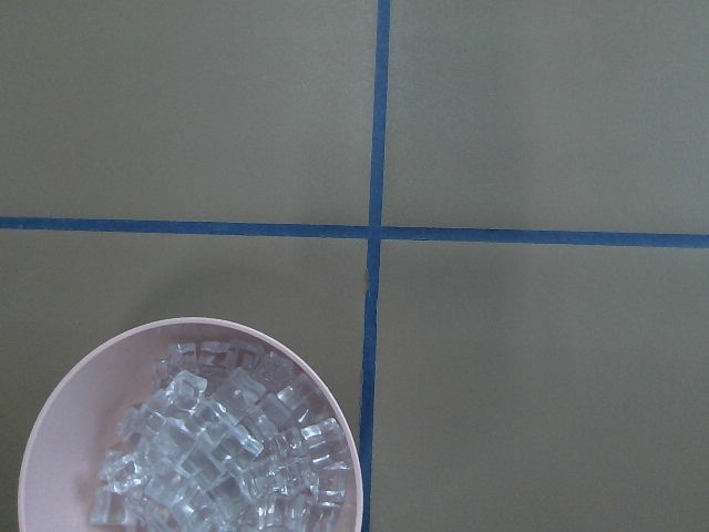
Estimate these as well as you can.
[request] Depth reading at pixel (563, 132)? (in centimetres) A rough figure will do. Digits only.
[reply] 40
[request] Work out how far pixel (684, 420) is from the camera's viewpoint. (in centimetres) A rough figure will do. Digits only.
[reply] 37
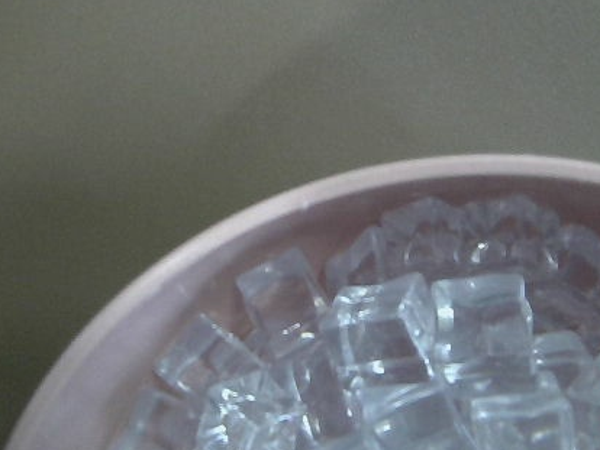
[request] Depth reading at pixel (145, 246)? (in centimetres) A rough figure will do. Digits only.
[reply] 22
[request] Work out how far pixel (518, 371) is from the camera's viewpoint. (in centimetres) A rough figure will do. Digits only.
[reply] 17
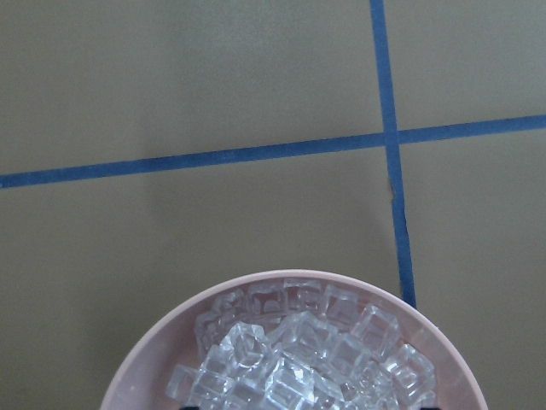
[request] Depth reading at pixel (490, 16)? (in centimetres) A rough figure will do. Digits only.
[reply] 29
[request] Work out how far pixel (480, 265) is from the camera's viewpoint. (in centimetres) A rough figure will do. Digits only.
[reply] 29
